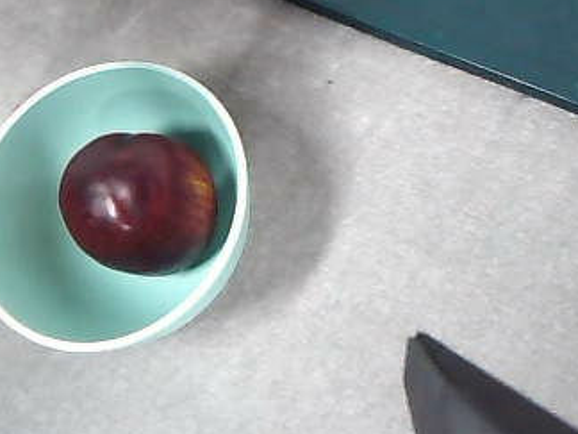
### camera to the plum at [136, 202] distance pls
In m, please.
about 0.306 meters

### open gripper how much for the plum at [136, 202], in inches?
about 2.5 inches

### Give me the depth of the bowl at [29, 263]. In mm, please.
about 334 millimeters

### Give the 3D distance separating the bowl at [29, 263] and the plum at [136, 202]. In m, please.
about 0.060 meters

